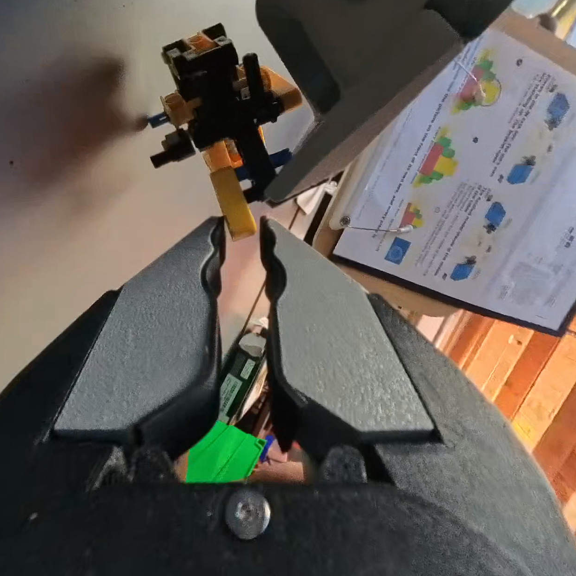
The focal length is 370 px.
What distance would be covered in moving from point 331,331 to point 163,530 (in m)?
0.05

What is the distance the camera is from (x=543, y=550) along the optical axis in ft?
0.19

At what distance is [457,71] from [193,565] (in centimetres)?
48.3

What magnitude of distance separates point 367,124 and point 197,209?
0.16 meters

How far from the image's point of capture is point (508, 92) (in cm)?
43.0

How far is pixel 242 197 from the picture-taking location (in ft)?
0.41

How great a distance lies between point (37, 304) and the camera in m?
0.14

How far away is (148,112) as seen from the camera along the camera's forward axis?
15.1 cm

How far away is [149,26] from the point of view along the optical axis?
0.13 meters

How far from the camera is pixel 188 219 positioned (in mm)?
234

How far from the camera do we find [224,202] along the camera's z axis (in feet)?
0.41

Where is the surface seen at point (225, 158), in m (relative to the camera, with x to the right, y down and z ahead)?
(-0.023, -0.046, 0.124)

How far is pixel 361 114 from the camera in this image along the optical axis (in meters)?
0.10

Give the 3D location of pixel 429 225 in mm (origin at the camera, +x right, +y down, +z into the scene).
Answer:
(166, -80, 474)

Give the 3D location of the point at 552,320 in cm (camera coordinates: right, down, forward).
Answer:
(39.6, 4.2, 63.7)
